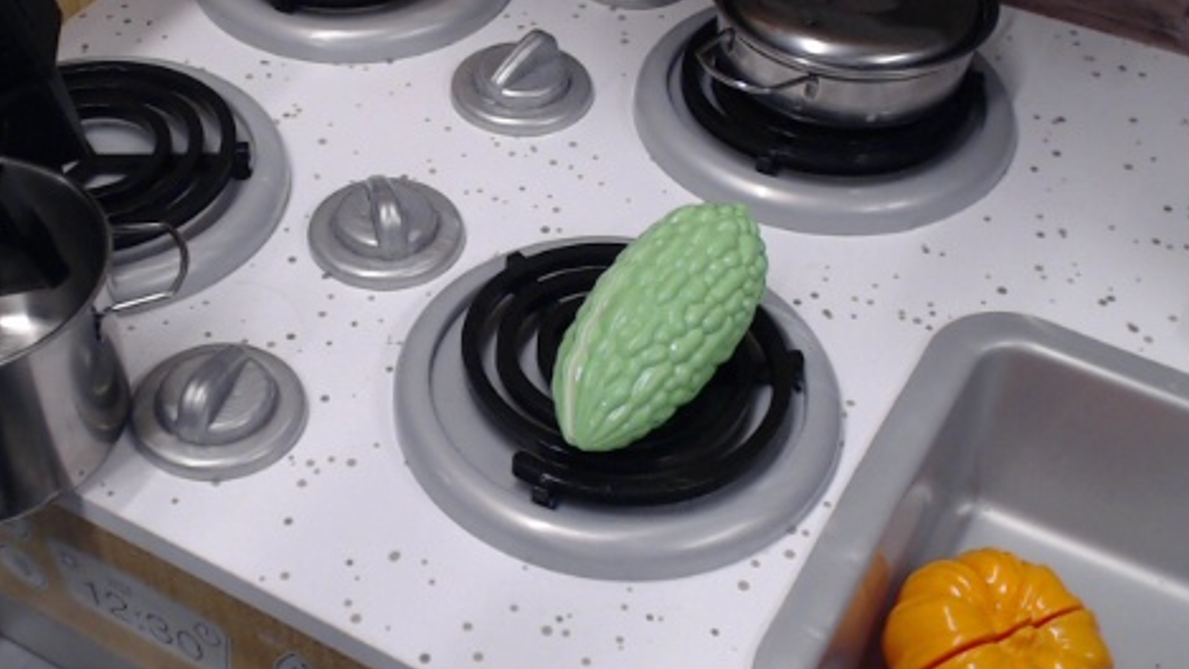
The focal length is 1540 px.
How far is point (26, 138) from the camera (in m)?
0.47
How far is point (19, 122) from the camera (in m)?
0.47
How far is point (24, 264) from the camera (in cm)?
43.7
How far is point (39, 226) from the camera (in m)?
0.43
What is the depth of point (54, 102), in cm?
46.1
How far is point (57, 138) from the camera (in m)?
0.47
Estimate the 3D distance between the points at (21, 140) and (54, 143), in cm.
1.0
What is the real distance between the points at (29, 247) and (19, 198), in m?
0.01
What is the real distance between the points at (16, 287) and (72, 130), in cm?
5.6
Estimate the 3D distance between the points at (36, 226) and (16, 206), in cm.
1.3
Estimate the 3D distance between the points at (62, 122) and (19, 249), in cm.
6.4
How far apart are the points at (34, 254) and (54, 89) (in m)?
0.06
